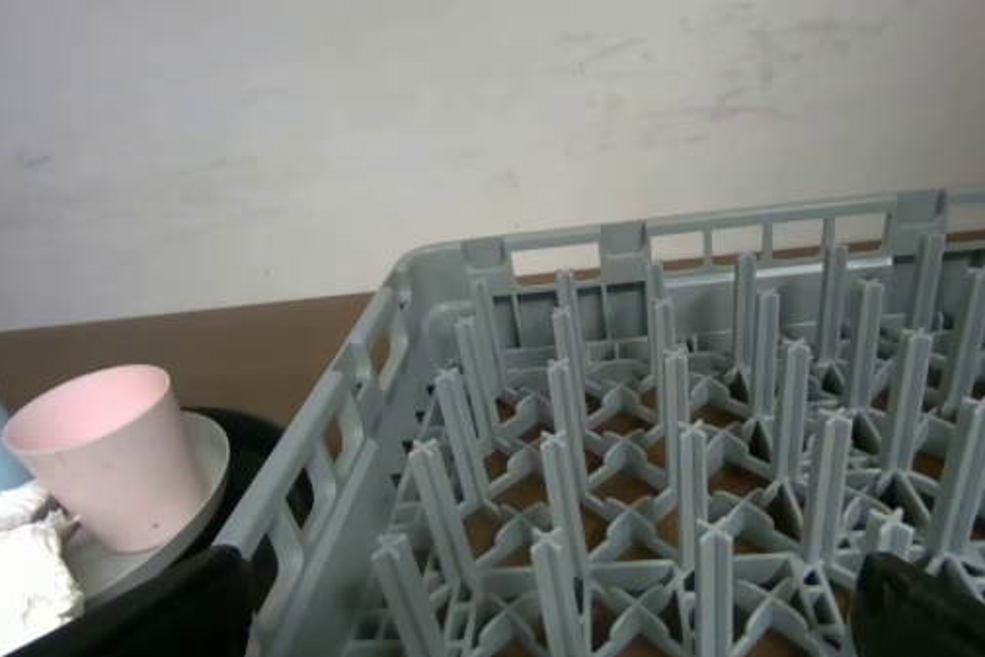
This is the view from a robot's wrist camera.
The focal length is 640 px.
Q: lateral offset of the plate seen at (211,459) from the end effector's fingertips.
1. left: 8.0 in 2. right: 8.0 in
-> 1
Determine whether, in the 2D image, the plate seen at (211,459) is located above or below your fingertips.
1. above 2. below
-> 1
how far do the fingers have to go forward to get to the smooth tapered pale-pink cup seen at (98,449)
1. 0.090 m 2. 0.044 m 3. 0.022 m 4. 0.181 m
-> 4
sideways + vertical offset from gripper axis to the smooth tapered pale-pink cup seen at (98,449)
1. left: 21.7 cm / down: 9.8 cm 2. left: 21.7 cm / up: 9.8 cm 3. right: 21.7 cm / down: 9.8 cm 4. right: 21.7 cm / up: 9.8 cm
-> 1
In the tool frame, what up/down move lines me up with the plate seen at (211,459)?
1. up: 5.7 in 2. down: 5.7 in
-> 2
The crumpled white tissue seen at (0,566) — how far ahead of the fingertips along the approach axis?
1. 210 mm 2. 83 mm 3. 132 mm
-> 3
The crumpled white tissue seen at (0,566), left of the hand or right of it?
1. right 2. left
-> 2
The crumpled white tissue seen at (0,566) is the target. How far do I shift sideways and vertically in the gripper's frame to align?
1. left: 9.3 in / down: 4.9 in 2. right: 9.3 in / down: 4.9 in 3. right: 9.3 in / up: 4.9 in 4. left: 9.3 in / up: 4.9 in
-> 1
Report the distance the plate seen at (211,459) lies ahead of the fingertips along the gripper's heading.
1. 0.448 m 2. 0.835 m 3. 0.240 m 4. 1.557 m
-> 3
